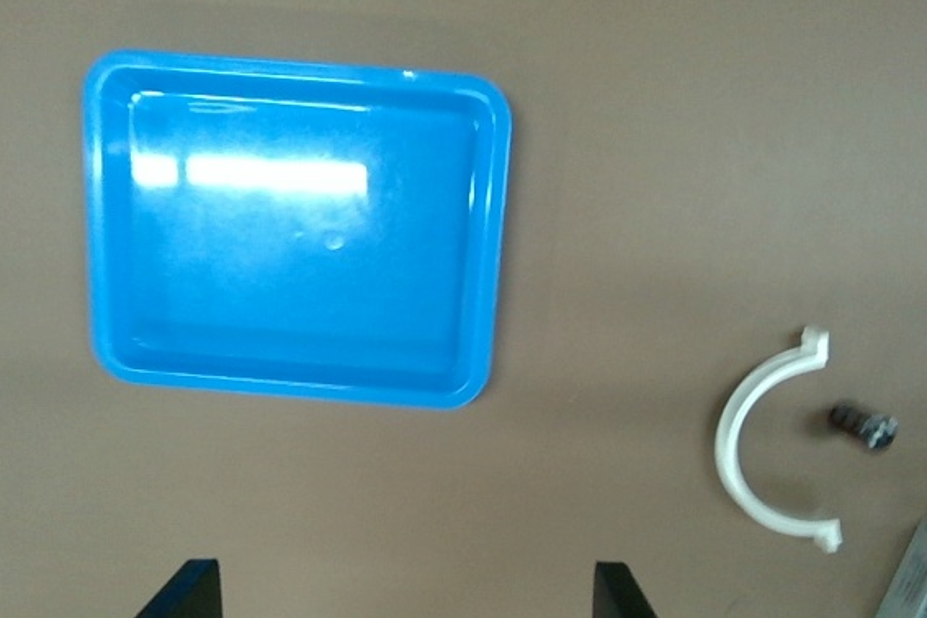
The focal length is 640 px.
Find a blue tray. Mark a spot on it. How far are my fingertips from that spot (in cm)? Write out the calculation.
Where the fingertips would meet: pixel (406, 596), depth ≈ 16.4 cm
Blue tray: pixel (298, 218), depth ≈ 52.8 cm
Forward = object depth - fingertip depth = 52.8 - 16.4 = 36.4 cm
Right of the fingertips ≈ -11.3 cm
Down from the fingertips ≈ -17.8 cm
Total distance = √(forward² + right² + down²) = √(36.4² + (-11.3)² + (-17.8)²) = 42.1 cm
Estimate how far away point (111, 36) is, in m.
0.50
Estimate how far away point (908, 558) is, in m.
0.58
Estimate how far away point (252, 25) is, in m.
0.50
